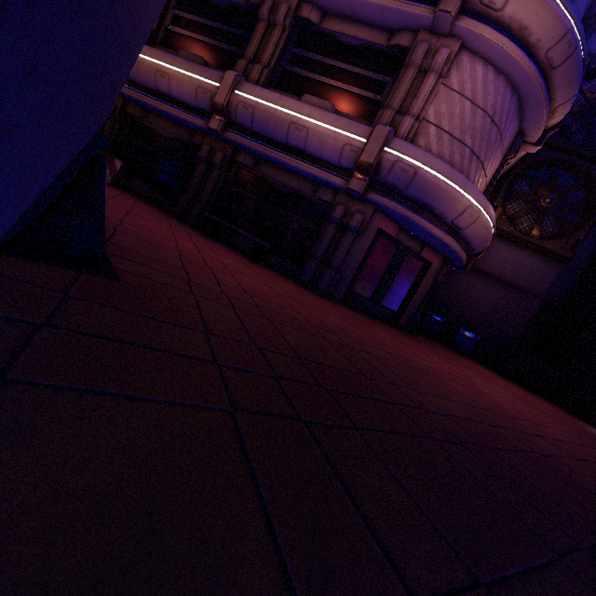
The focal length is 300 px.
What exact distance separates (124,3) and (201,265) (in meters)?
3.61

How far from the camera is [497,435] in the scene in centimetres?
345

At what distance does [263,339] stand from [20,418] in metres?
1.85

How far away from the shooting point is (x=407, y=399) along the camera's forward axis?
3066 millimetres

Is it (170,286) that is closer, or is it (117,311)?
(117,311)

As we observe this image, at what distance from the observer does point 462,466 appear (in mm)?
2176

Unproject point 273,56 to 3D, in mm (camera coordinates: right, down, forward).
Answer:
(-779, -7628, 9406)

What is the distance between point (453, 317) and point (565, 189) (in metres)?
7.39

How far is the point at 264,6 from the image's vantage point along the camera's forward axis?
9.17 metres

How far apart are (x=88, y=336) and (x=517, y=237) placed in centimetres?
1712

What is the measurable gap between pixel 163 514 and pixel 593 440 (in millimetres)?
10124

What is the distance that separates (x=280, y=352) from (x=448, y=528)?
5.23 ft

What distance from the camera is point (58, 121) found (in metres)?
1.08

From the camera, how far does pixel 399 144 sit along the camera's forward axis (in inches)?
300

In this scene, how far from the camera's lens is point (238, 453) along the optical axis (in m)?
1.23

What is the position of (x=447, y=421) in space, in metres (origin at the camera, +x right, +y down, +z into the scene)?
(1.52, 1.25, 3.03)

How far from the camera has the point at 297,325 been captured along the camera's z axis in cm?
384

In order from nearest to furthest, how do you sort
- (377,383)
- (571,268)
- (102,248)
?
(102,248) < (377,383) < (571,268)

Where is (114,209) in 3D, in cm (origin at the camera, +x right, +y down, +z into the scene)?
(-340, -163, 551)

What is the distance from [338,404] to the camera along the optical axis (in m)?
2.16

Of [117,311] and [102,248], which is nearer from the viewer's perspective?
[117,311]

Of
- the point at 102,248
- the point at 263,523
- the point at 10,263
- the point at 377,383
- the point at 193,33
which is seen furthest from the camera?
the point at 193,33

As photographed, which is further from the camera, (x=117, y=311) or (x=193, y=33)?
(x=193, y=33)
